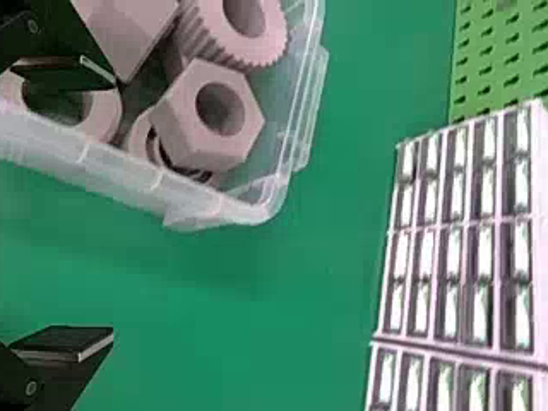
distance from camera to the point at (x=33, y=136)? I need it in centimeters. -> Around 22.0 cm.
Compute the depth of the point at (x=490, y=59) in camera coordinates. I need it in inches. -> Somewhere near 28.8 in.
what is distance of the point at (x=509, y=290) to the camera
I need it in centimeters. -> Estimated at 41.3 cm.
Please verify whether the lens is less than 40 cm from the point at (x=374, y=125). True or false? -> False
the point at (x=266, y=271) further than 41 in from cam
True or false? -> False
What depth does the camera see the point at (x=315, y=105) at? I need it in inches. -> Roughly 14.1 in from the viewpoint.
